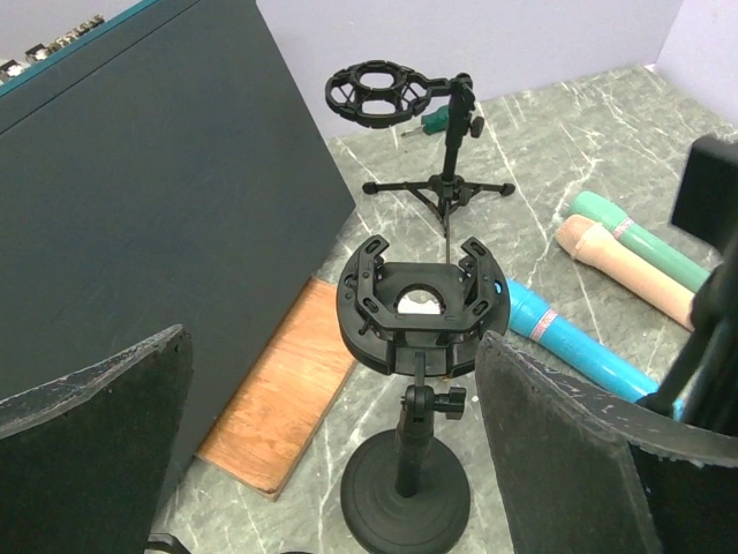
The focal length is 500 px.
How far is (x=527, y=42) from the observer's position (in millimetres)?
763

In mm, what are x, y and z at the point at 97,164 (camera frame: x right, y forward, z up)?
(-191, 342, 79)

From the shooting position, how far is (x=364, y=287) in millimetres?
290

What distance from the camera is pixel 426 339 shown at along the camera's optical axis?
292 millimetres

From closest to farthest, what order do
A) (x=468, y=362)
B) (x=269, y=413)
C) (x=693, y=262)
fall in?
(x=468, y=362) → (x=269, y=413) → (x=693, y=262)

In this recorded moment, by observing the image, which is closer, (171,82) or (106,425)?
(106,425)

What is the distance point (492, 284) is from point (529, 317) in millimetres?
229

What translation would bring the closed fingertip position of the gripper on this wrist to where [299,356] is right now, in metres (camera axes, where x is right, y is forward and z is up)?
(-0.059, 0.348, -0.061)

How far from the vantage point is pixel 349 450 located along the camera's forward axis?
0.45m

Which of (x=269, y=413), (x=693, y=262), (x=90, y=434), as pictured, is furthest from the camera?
(x=693, y=262)

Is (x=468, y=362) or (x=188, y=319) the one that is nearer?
(x=468, y=362)

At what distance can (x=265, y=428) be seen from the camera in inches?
17.66

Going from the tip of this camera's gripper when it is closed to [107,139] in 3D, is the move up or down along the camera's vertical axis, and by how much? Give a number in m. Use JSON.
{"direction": "up", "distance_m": 0.116}

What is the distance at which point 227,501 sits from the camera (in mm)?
421

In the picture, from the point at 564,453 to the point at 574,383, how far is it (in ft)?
0.06

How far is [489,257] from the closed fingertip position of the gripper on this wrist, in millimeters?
181

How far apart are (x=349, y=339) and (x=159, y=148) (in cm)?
22.2

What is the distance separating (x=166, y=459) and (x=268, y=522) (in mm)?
326

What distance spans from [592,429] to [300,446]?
394 mm

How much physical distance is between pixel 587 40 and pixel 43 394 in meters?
0.92

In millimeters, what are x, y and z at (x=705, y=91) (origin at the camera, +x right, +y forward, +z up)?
(556, 834, 306)

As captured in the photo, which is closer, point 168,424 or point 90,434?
point 90,434

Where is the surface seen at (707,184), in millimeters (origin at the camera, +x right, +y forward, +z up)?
(145, 216, 40)

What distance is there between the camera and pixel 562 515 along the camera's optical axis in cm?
9.0

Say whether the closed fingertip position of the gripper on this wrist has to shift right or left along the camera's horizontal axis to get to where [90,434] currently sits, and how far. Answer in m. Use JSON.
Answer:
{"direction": "left", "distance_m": 0.040}

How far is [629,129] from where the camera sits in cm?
76.0

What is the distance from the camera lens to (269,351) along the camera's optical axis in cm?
49.9
